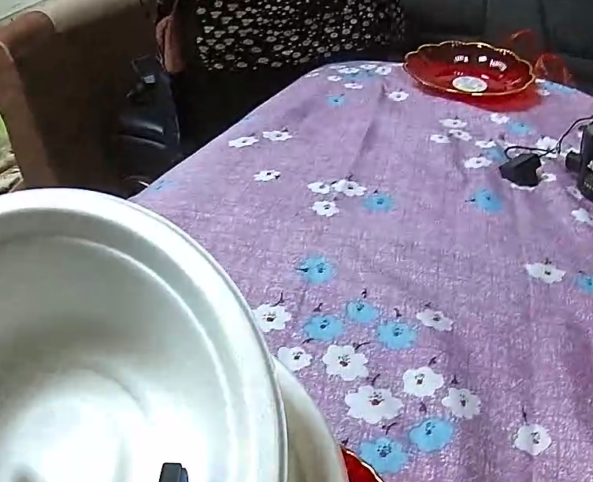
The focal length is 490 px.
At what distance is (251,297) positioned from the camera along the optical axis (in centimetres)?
29.6

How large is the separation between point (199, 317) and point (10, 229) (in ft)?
0.197

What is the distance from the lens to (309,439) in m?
0.115

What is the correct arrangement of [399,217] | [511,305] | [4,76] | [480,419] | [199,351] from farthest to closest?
1. [4,76]
2. [399,217]
3. [511,305]
4. [480,419]
5. [199,351]

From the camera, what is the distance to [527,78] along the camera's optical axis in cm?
53.5

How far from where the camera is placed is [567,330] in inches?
9.75

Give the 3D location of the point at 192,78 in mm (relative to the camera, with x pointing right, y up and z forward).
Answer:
(-147, 253, 701)

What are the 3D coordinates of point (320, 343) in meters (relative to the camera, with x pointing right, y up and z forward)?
(0.013, -0.055, 0.260)

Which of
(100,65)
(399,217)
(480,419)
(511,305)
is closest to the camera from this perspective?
(480,419)

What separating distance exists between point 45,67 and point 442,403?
1244 millimetres

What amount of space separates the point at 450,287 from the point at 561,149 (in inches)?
9.47

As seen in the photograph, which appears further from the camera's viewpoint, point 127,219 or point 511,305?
point 511,305

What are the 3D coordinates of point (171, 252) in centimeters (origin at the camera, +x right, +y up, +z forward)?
(-2.8, -0.2, 10.7)

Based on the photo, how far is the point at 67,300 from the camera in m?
0.126

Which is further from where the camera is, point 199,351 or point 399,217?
point 399,217

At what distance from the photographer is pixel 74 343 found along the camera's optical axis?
0.130 m

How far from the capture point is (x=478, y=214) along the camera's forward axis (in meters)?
0.345

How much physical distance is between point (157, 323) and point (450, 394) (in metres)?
0.162

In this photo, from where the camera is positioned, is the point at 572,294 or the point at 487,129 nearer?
the point at 572,294

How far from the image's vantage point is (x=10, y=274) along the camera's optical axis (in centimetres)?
12.2

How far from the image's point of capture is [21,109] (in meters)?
1.097

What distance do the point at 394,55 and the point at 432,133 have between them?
0.996 feet

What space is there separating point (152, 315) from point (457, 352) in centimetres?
17.9
